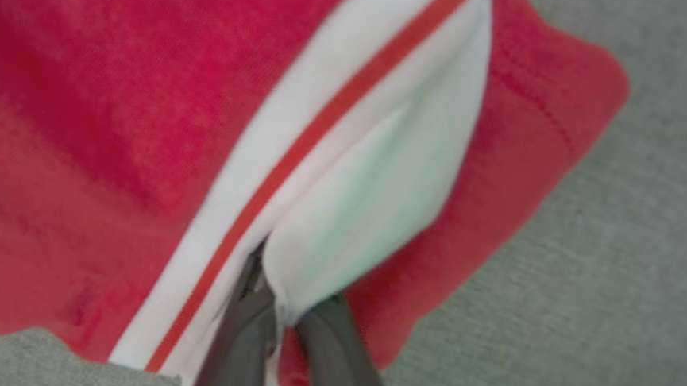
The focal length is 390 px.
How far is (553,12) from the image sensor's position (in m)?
0.107

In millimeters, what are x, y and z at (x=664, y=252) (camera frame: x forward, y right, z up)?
(115, 86, -16)

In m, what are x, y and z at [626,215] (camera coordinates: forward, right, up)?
(0.114, 0.075, -0.006)

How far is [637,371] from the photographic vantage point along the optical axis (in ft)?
0.395

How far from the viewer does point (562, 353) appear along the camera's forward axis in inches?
4.68

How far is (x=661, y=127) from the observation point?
0.112 meters

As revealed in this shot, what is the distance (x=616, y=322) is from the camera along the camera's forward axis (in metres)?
0.120

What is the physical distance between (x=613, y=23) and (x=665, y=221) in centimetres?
5.3

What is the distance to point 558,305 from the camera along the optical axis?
11.9 centimetres

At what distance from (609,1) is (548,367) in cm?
9.9

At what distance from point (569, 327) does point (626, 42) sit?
78 mm

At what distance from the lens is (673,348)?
0.120 meters

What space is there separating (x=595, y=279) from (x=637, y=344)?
0.96 inches

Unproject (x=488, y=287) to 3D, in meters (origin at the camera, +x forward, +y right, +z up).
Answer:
(0.118, 0.041, -0.028)

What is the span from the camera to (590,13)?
0.108 m

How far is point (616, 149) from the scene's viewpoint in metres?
0.111
